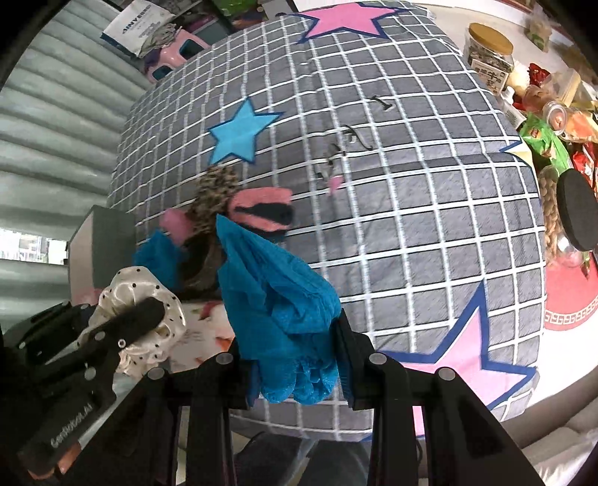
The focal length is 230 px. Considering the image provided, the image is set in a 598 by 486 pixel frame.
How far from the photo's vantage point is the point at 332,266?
9.15 inches

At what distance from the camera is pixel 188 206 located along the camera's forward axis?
0.305 m

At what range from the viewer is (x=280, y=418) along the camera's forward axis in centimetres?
22.3

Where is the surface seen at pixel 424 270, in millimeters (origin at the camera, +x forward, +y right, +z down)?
(202, 119, 15)

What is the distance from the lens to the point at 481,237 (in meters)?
0.182

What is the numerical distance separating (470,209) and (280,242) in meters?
0.208

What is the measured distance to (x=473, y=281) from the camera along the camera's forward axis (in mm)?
182

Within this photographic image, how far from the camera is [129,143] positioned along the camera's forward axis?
0.403 m

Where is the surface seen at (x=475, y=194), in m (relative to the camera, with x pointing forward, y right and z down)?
(0.184, 0.181, -0.063)

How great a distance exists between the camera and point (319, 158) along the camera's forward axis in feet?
0.798

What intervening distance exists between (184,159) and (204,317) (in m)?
0.267

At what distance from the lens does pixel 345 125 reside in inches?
9.31

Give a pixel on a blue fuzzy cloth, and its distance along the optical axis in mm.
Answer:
[277,299], 91 mm

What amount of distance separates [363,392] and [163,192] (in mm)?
397

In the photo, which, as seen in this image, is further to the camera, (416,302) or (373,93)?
(373,93)

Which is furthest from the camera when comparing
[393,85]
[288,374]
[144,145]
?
[144,145]

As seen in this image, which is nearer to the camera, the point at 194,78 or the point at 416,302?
the point at 416,302

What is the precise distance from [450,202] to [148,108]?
0.656 meters
